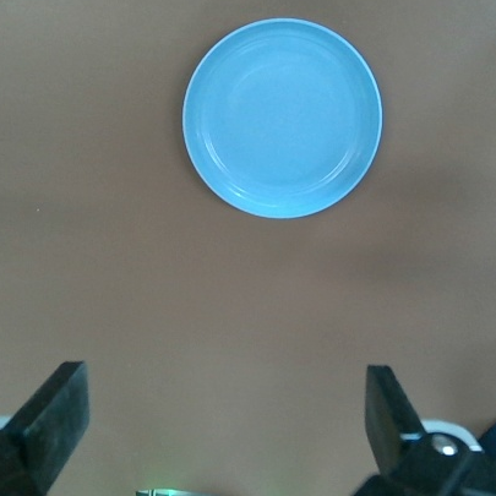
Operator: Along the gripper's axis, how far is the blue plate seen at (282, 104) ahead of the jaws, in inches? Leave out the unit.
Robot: 13.2
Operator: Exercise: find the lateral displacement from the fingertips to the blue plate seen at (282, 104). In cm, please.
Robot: right by 3.4
